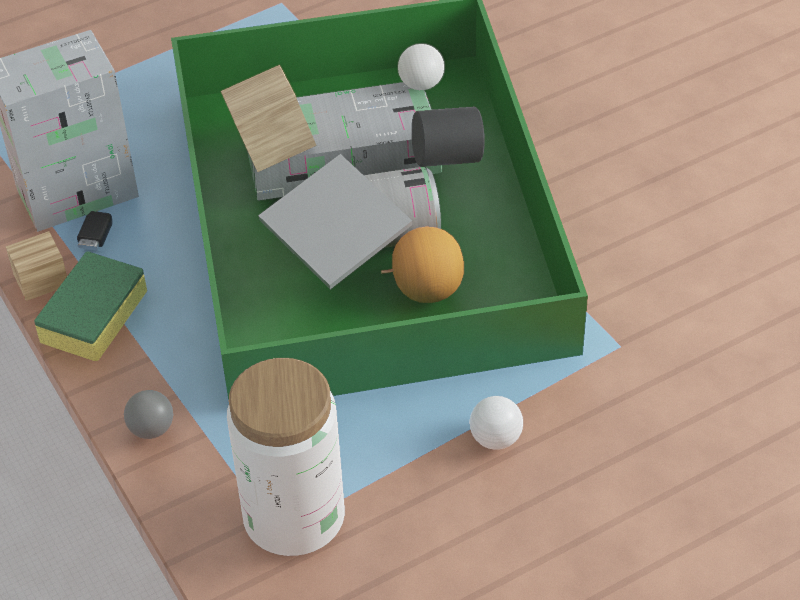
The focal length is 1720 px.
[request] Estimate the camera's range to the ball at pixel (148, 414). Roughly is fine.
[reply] 1.4 metres
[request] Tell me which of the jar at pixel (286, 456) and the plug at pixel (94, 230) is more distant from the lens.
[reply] the plug
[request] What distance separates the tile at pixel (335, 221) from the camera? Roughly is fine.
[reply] 1.5 metres
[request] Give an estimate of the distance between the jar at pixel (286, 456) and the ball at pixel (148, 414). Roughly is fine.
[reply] 0.2 metres
